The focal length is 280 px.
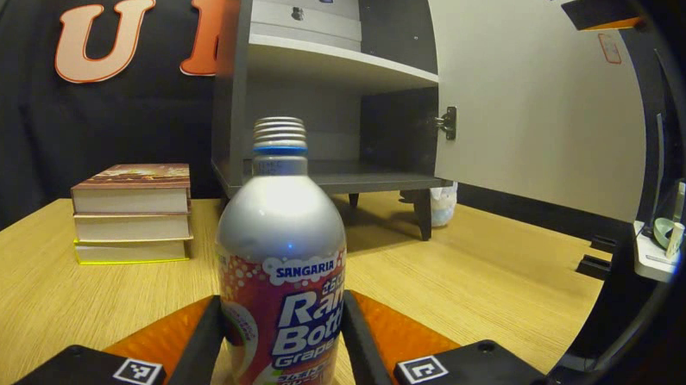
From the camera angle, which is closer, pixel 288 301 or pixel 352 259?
pixel 288 301

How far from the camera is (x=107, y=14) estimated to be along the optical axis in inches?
15.69

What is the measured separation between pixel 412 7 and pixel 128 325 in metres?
0.768

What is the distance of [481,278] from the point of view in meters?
0.374

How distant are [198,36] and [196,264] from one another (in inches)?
26.30

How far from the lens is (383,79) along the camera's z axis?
45.5cm

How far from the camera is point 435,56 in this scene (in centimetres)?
44.7

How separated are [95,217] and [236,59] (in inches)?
12.16

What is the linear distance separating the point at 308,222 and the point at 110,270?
1.172 ft

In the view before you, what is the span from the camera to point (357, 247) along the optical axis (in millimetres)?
480

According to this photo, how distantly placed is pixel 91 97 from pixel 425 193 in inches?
33.71

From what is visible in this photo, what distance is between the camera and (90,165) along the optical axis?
50.7cm

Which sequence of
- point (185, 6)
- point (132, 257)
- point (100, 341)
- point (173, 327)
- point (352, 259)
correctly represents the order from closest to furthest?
point (173, 327) < point (100, 341) < point (132, 257) < point (352, 259) < point (185, 6)

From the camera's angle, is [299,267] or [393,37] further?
[393,37]

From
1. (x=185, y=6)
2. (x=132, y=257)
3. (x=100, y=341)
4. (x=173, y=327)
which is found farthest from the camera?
(x=185, y=6)

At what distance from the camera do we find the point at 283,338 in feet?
0.328

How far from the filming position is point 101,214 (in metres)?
0.269

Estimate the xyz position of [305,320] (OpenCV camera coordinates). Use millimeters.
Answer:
(-12, 61, 103)

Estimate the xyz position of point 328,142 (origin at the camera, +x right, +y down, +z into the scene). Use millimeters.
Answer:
(-32, -132, 634)

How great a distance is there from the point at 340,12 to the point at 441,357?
801 millimetres

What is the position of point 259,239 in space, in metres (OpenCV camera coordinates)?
(-0.030, 0.020, 0.097)

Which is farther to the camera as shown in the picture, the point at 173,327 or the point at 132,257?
the point at 132,257

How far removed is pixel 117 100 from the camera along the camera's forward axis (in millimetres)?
504
